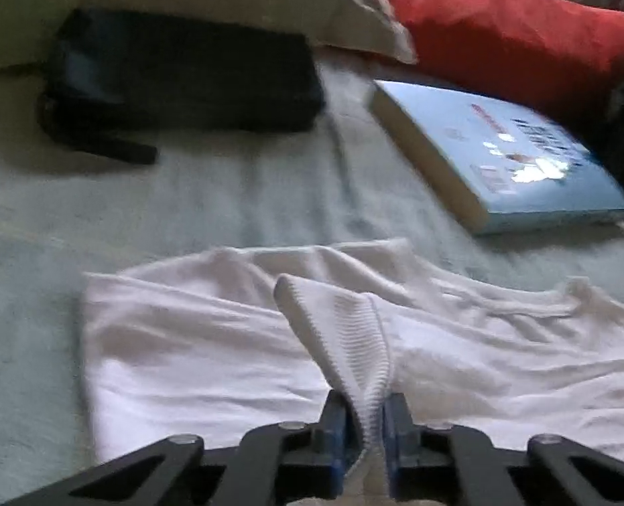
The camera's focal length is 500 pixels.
point (69, 504) observed depth ... 0.065m
lens-to-point (543, 233) distance ... 0.394m
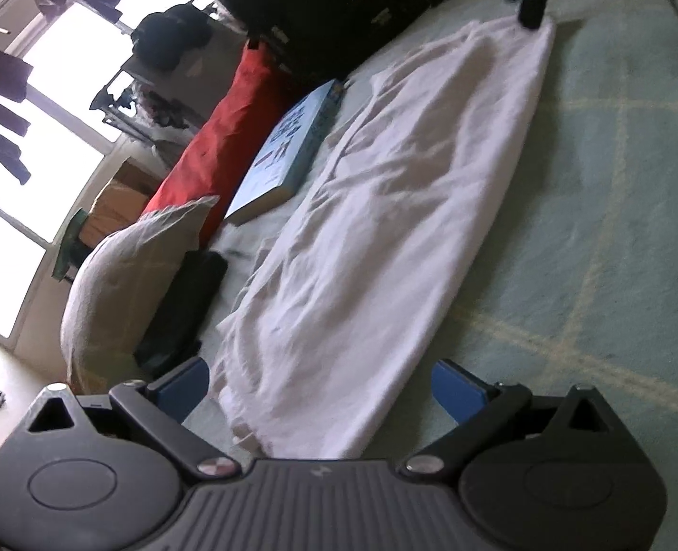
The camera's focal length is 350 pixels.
point (68, 93) observed depth ... 1.670m
lens-to-point (508, 278) distance ... 0.157m
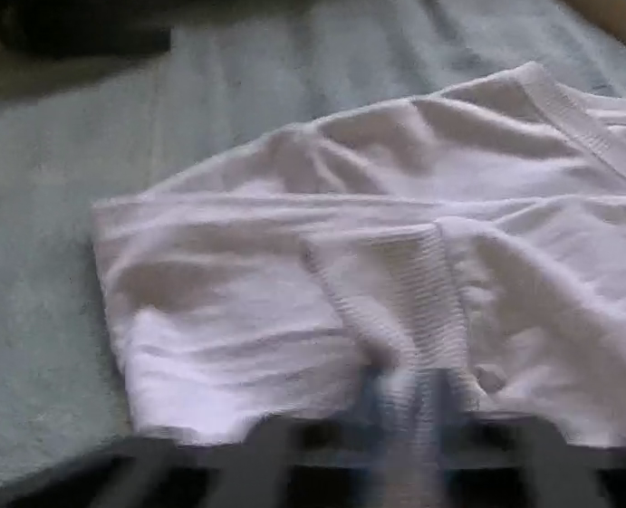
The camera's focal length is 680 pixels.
point (477, 114) observed depth ... 0.245m
lens-to-point (279, 475) distance ... 0.084m
